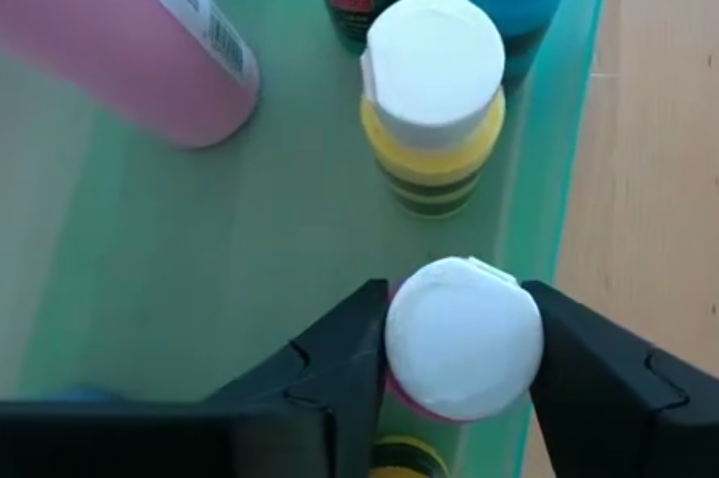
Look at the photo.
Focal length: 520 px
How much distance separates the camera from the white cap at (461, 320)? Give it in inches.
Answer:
3.4 inches.
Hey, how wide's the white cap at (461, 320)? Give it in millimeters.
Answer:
26 millimeters.
